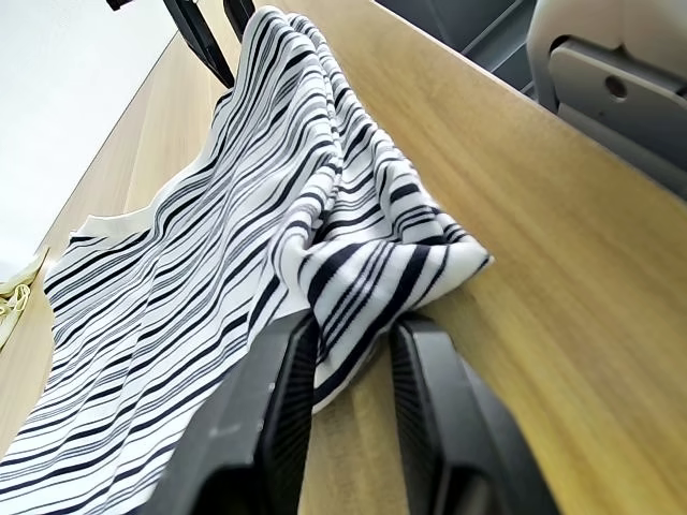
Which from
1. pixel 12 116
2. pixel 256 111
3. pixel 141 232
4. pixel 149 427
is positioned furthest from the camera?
pixel 12 116

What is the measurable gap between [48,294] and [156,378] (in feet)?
0.590

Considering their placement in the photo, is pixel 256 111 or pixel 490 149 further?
pixel 256 111

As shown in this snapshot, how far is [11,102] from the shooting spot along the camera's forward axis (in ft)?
1.981

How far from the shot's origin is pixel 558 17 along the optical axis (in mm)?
100

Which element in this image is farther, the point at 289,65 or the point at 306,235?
the point at 289,65

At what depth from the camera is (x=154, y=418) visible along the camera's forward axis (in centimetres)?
13.8

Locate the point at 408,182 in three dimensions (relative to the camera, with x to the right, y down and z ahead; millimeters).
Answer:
(18, -30, 98)

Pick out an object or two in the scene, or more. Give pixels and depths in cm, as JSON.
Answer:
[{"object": "T-shirt", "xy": [216, 235], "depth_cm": 18.0}]

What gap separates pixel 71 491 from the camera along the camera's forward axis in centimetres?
15.9

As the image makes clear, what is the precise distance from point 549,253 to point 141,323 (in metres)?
0.206

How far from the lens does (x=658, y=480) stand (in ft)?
0.178

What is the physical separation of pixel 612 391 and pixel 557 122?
0.070 m

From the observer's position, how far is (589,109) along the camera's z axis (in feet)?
0.351

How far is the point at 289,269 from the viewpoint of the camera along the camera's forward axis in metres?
0.094

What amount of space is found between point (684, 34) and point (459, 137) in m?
0.055

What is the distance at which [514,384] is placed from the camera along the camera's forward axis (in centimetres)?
7.2

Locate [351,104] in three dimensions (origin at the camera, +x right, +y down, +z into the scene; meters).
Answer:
(0.001, -0.077, 0.142)
